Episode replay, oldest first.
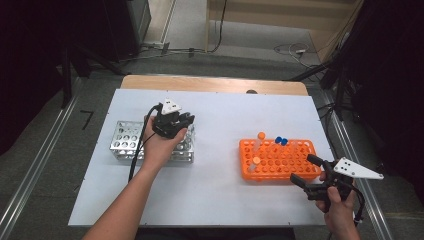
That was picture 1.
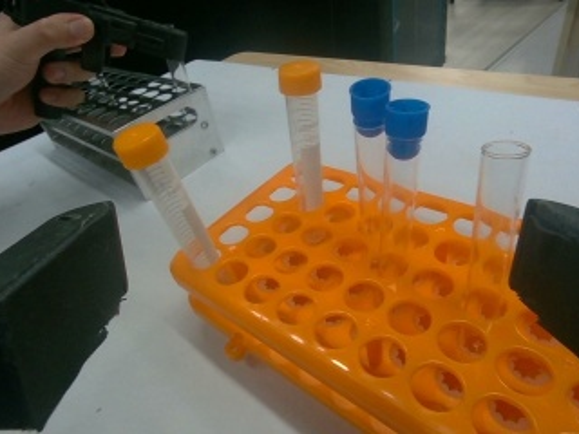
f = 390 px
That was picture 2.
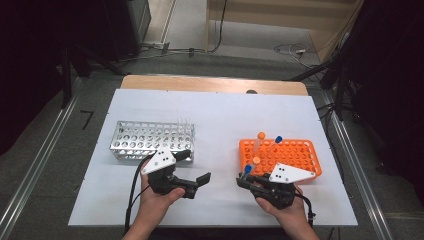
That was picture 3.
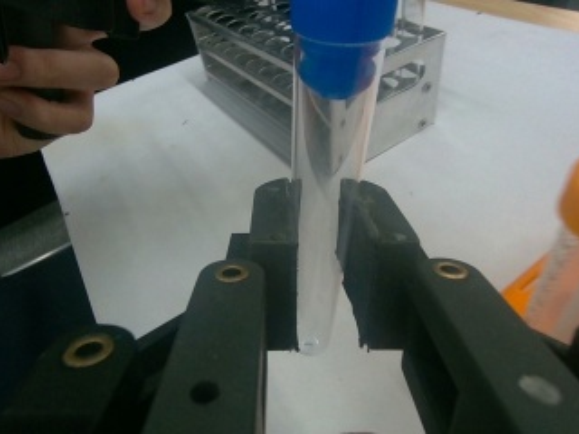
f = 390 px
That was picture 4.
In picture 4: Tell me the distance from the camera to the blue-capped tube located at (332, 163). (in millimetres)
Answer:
66
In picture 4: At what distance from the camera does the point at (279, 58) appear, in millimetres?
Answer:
279
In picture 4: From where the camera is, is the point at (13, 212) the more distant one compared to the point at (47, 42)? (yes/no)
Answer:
yes
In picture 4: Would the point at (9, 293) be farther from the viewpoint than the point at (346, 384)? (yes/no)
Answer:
yes
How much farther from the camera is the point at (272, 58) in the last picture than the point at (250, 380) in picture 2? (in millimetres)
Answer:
75
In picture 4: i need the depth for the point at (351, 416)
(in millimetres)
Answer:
174
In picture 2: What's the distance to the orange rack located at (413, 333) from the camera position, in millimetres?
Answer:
170
